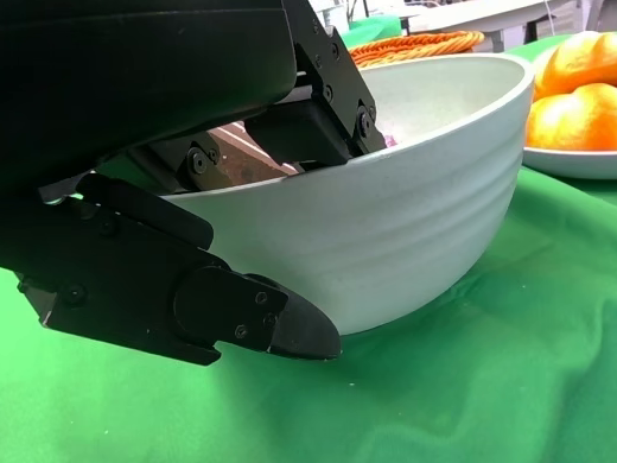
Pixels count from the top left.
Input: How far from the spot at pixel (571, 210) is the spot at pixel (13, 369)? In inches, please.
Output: roughly 12.3 in
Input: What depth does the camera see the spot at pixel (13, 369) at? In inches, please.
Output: roughly 10.0 in
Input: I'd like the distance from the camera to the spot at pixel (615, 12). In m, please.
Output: roughly 1.525 m
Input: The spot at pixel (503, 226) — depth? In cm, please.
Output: roughly 25.9 cm
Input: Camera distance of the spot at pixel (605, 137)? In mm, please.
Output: roughly 269 mm
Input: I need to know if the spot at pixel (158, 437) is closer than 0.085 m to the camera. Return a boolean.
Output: false
